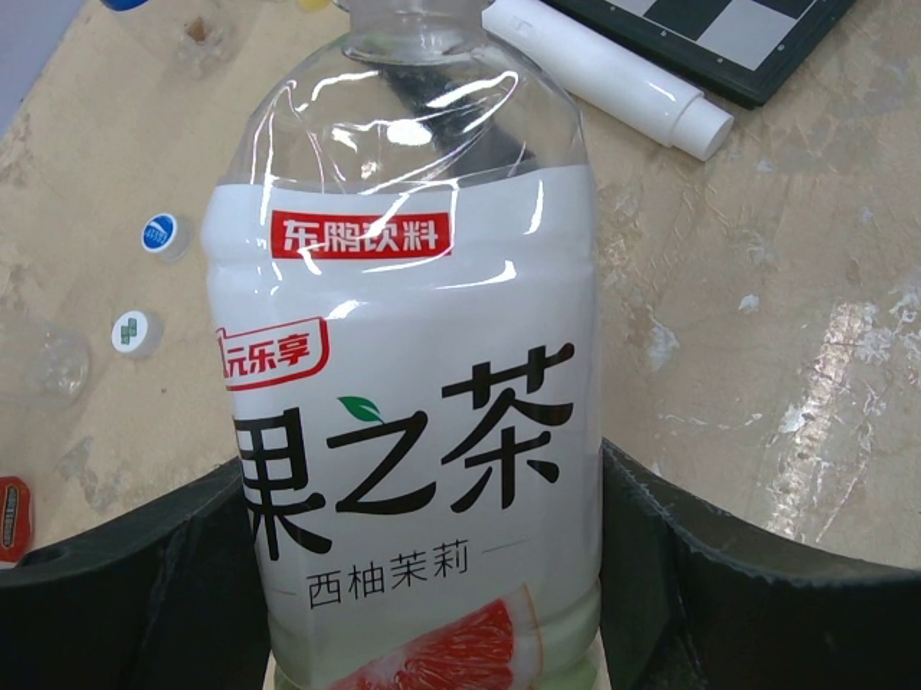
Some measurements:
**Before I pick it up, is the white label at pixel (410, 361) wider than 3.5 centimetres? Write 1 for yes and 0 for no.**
1

